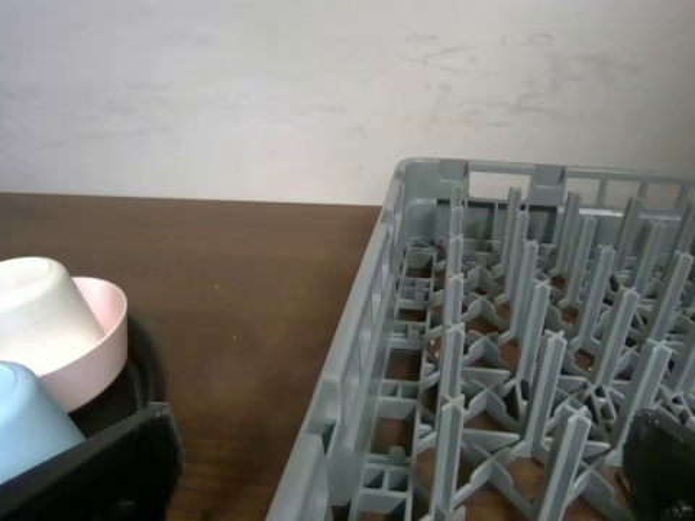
**Question:** teleop check: sideways distance from claw to the small white cup seen at 26,319?
**Answer:** Left 8.8 inches

**Question:** Depth of the small white cup seen at 26,319 from the viewer?
**Answer:** 10.9 inches

